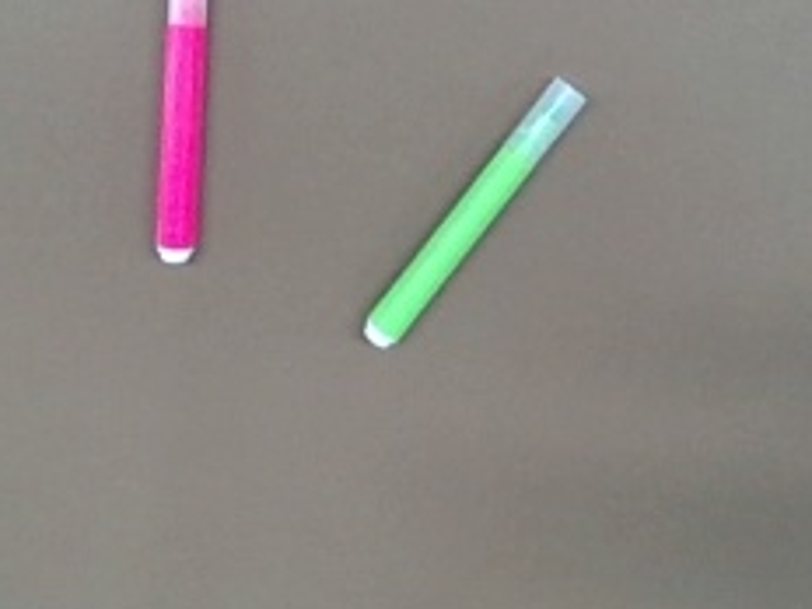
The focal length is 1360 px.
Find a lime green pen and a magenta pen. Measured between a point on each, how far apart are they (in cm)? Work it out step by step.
Lime green pen: at (467, 215), depth ≈ 55.2 cm
Magenta pen: at (187, 99), depth ≈ 54.9 cm
Difference in the image plane ≈ 12.3 cm
Depth difference = 55.2 − 54.9 = 0.3 cm
Distance = √(difference in the image plane² + depth difference²) = √(12.3² + 0.3²) = 12.3 cm
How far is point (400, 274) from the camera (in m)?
0.566
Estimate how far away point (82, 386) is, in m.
0.580
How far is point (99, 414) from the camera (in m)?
0.582
